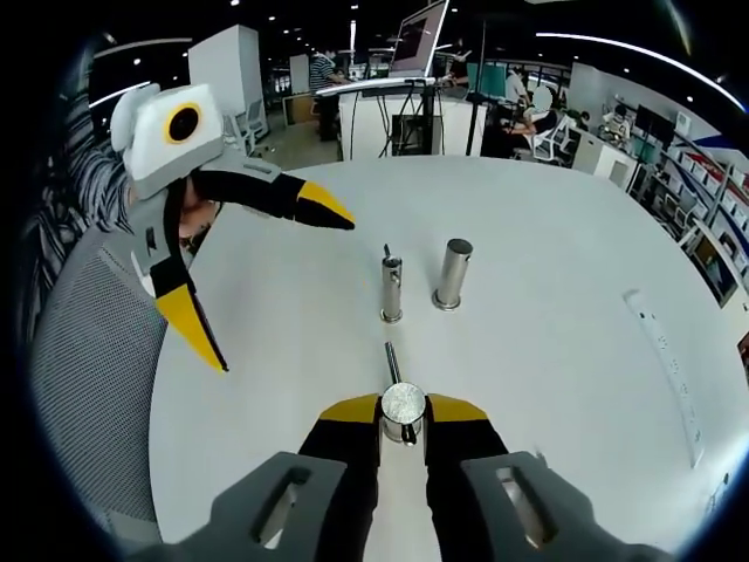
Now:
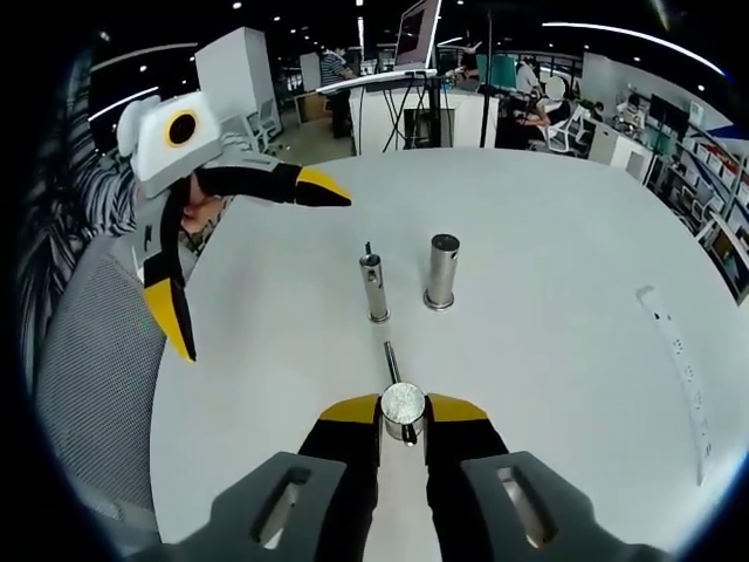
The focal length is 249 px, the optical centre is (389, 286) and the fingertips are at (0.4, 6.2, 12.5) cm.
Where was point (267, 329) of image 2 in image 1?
[274, 331]
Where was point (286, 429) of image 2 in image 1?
[288, 429]
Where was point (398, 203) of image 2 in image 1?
[398, 208]
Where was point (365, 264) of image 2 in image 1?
[388, 265]
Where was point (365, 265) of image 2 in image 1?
[387, 266]
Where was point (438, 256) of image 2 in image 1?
[452, 259]
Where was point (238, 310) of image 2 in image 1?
[241, 313]
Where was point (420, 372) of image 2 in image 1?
[423, 372]
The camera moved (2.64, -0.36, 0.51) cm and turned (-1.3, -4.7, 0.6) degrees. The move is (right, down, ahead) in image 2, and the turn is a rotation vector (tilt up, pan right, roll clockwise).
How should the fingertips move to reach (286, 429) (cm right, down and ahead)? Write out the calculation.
In image 1: (288, 429)
Lens distortion: too large to triangulate
Depth ≈ 14.7 cm
Right of the camera ≈ -7.5 cm
Down from the camera ≈ 10.3 cm
Offset = (right, down, depth) - fingertips = (-7.5, 10.3, 14.7) - (0.4, 6.2, 12.5) = (-7.9, 4.1, 2.2) cm
Between the fingers? no
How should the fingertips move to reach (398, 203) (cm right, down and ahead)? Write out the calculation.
In image 1: (398, 208)
Lens distortion: small
Without the rotation = (398, 208) rotated by (1.3, 4.7, -0.6) degrees = (418, 201)
Parallax in x = 418 - 398 = 20 px
Pixels from centre = 418 - 389 = 29 px
Depth = (focal length · move right - pixels from centre · move ahead) / parallax = (249 · 2.64 - 29 · 0.51) / 20 = (657.36 - 14.79) / 20 = 642.57 / 20 = 32.1 cm
Right of the camera ≈ 1.2 cm
Down from the camera ≈ -11.2 cm
Offset = (right, down, depth) - fingertips = (1.2, -11.2, 32.1) - (0.4, 6.2, 12.5) = (0.8, -17.4, 19.6) cm
Between the fingers? no
